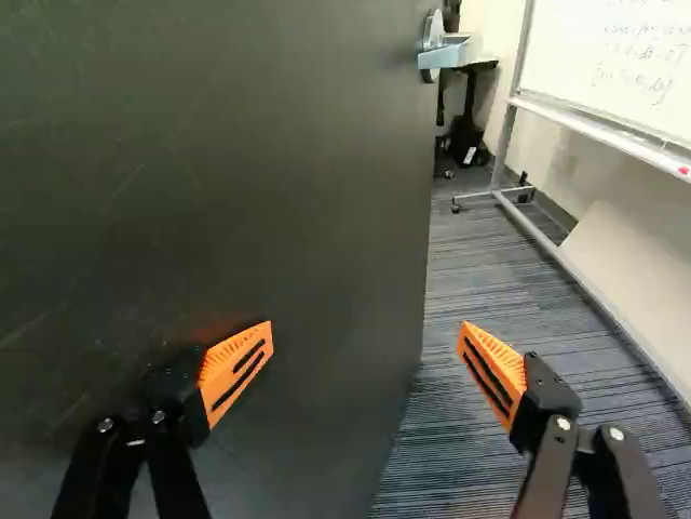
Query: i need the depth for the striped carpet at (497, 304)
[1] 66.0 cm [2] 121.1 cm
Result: 2
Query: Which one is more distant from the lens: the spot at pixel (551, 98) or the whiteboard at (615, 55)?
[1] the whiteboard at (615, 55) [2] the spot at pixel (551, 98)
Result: 2
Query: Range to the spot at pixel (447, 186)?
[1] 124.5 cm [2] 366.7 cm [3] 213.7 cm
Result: 3
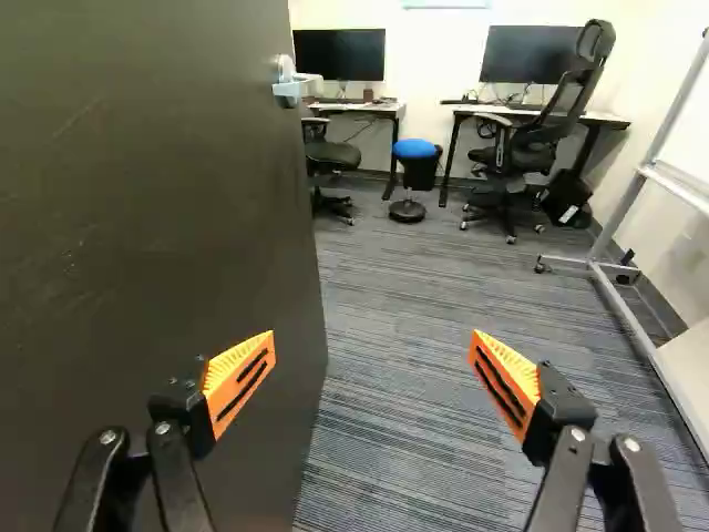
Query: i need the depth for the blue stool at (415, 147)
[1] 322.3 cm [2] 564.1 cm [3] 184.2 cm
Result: 3
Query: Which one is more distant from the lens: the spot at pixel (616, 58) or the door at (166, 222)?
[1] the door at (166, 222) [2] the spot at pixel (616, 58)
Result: 2
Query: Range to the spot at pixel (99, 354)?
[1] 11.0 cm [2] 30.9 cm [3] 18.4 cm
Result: 3
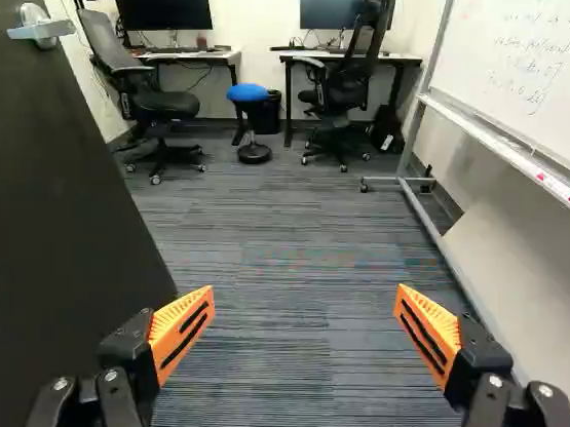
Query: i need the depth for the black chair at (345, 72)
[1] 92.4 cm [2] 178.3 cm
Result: 2
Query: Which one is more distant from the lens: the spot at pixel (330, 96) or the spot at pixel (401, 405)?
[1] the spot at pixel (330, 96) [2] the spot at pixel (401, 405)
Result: 1
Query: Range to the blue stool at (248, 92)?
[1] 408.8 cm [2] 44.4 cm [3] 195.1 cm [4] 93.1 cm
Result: 3
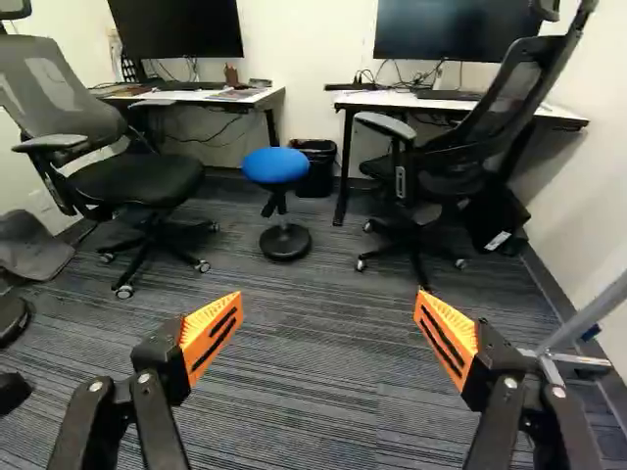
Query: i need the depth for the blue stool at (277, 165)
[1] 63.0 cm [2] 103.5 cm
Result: 2
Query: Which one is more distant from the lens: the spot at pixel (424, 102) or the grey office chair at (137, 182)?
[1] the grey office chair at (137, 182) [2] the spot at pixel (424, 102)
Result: 2
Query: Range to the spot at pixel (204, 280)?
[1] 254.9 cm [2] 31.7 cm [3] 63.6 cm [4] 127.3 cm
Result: 4
